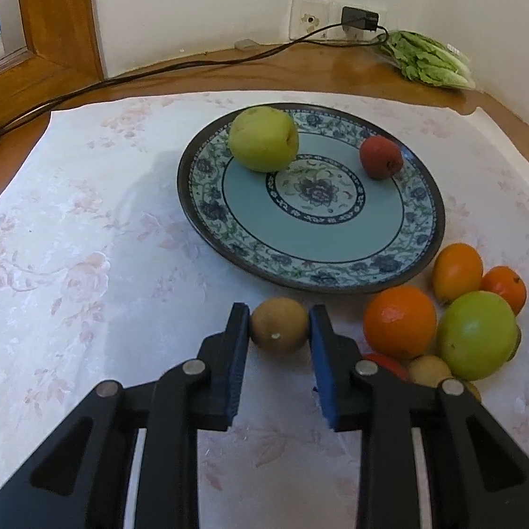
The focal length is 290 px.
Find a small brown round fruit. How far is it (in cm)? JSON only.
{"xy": [278, 328], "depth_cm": 10.7}
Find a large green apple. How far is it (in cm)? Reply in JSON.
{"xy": [477, 332], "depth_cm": 9.9}
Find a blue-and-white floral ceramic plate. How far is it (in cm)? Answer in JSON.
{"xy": [312, 225], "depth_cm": 16.7}
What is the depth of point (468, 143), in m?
0.27
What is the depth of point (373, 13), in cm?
39.5
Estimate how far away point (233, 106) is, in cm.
26.3
